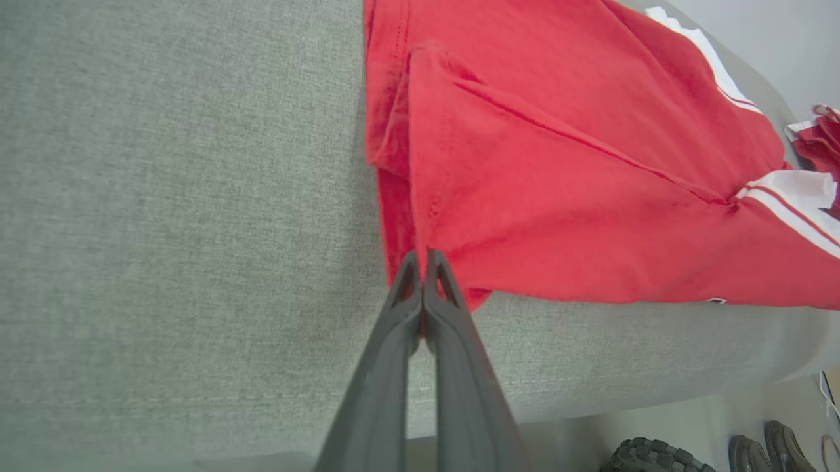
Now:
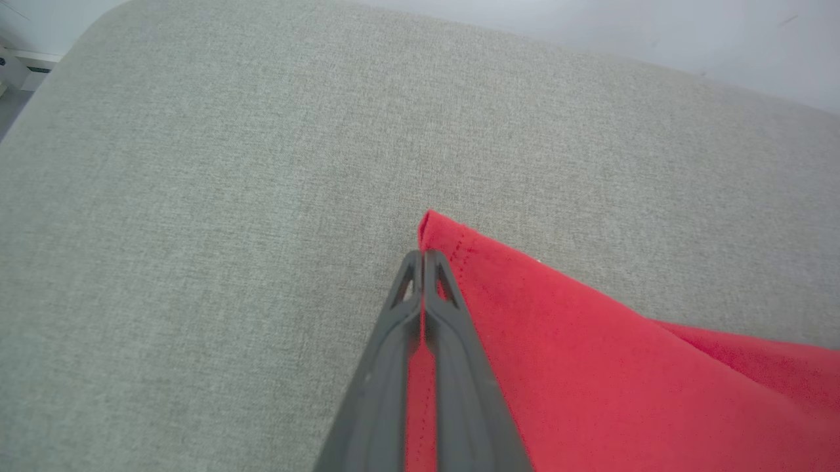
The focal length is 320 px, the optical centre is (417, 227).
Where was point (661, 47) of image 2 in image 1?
out of view
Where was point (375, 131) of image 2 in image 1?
out of view
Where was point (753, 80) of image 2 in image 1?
out of view
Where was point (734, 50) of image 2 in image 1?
out of view
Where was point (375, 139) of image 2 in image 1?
out of view
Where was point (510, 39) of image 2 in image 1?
out of view
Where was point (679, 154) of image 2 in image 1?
out of view
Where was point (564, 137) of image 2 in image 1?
out of view
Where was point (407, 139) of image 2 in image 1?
out of view
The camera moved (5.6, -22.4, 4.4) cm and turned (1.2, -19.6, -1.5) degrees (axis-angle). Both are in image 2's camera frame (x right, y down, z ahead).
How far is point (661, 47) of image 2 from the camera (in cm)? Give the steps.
Match in image 1: out of view, so can't triangulate
Estimated depth ~ 36.3 cm
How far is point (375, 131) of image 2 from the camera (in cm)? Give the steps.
Match in image 1: out of view, so can't triangulate
Estimated depth ~ 17.3 cm
